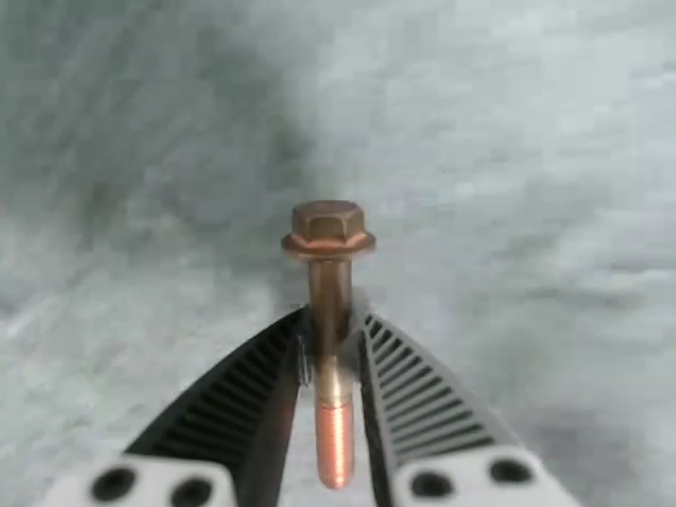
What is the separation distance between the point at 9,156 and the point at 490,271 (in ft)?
0.454

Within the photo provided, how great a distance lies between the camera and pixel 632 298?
0.160 m

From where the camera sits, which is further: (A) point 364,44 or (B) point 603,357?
(B) point 603,357

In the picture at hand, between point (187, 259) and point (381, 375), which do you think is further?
point (187, 259)

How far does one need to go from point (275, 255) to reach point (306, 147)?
0.032 metres

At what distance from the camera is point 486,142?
144 mm

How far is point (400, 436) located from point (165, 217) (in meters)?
0.088

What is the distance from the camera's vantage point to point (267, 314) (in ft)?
0.468

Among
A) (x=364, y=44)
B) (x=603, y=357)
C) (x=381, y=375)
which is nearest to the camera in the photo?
(x=381, y=375)

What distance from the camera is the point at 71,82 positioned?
0.409 ft

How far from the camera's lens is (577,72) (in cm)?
14.4

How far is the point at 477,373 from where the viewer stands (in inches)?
6.15

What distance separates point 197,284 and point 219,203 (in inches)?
0.94

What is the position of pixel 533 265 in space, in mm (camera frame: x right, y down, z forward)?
(61, 4, 153)

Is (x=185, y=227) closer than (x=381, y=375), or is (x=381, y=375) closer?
(x=381, y=375)

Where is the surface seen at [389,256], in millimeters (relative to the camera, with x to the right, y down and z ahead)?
(15, 1, 145)

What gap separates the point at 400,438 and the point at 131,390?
91mm

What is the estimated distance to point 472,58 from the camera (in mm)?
138

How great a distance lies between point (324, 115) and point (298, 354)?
0.214ft

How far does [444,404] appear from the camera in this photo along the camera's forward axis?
8.8 centimetres

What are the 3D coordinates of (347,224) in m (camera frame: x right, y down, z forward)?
(0.002, -0.006, 0.106)

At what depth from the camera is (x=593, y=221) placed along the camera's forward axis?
0.504ft

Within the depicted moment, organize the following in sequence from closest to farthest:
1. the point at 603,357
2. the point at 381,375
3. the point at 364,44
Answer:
1. the point at 381,375
2. the point at 364,44
3. the point at 603,357
